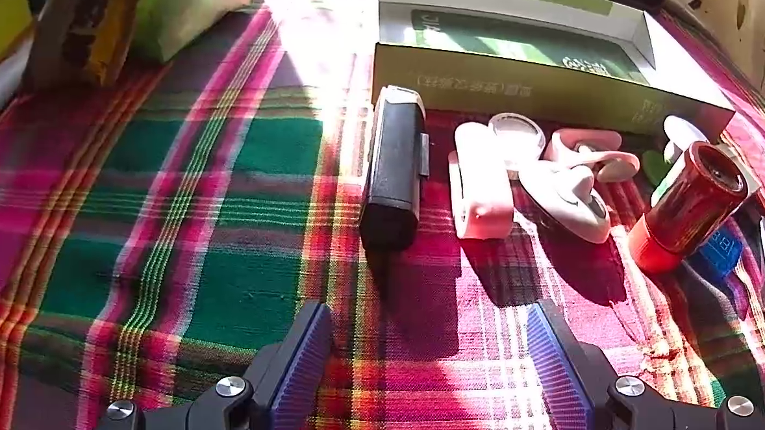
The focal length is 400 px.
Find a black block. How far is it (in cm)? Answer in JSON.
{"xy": [393, 165], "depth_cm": 13.6}
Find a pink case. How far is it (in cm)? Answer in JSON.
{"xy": [481, 185], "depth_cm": 14.2}
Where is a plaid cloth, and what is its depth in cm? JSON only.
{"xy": [189, 178], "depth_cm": 15.2}
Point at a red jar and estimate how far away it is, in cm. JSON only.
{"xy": [686, 204], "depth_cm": 12.8}
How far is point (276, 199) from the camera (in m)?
0.15
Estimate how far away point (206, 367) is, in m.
0.10
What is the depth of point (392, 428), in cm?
10.4
